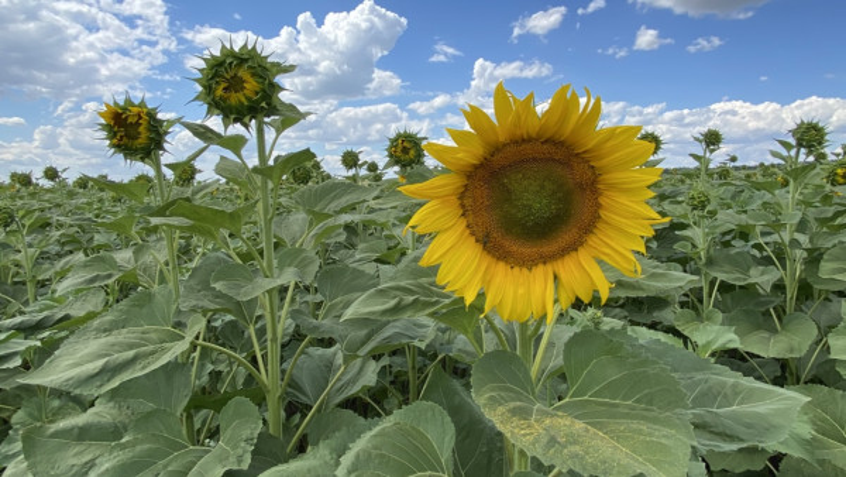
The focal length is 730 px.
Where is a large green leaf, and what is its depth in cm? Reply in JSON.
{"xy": [112, 357], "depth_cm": 75.7}
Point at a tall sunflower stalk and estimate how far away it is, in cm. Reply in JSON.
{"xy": [257, 113], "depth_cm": 87.8}
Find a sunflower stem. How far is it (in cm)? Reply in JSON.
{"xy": [270, 294], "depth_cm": 84.9}
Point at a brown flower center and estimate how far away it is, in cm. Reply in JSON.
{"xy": [530, 202], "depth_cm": 67.8}
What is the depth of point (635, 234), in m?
0.676
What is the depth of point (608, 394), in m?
0.605
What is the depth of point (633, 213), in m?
0.673
